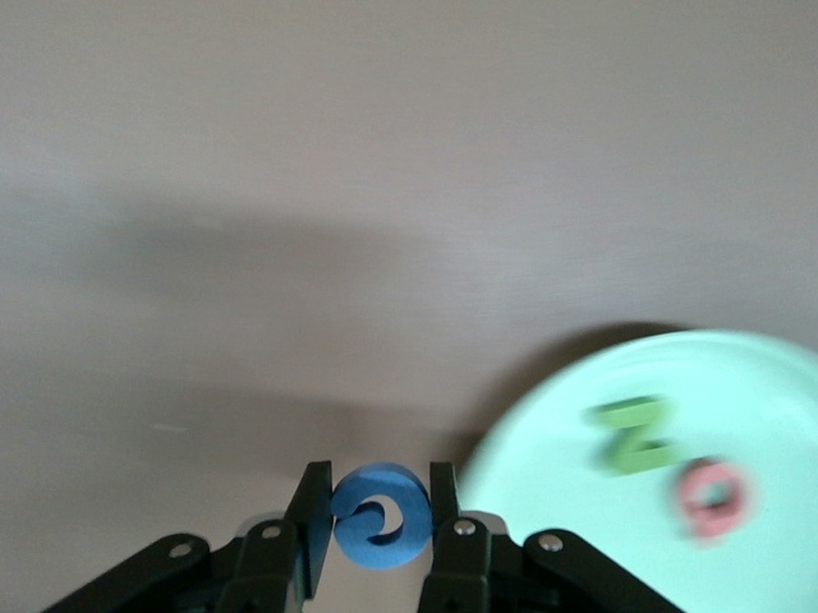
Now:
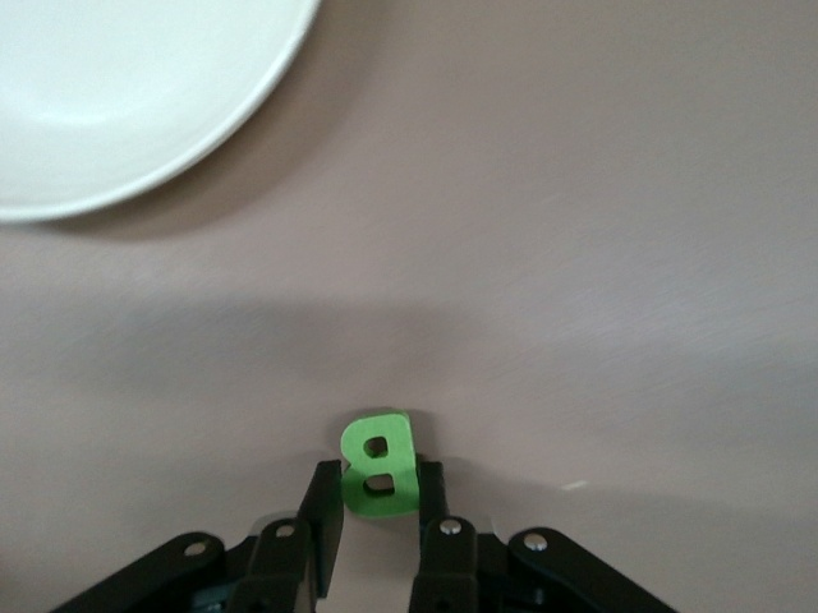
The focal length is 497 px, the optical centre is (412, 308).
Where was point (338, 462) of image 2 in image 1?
on the gripper
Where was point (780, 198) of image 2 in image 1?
[48, 244]
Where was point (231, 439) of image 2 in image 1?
out of view
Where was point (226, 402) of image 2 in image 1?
out of view
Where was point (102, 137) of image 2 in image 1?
out of view
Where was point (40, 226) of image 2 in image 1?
out of view
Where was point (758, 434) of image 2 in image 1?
[22, 434]
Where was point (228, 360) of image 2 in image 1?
out of view
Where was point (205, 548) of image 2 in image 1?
on the gripper
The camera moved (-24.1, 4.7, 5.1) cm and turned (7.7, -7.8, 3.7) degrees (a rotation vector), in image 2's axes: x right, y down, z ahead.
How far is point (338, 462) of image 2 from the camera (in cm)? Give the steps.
Match in image 1: it moves with the camera, so can't triangulate
Depth ≈ 15.8 cm
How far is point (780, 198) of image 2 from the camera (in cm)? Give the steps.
Match in image 1: (48, 244)
Lens distortion: small
Corrected for the turn = (48, 244) rotated by (-7.7, 7.8, -3.7) degrees = (144, 333)
Parallax in x = 144 − 780 = -636 px
Pixels from centre = 144 − 412 = -268 px
Depth = (focal length × move right − pixels from centre × move ahead) / parallax = (497 × (-24.1) − (-268) × 5.1) / (-636) = (-11977.7 − (-1366.8)) / (-636) = -10610.9 / (-636) = 16.7 cm
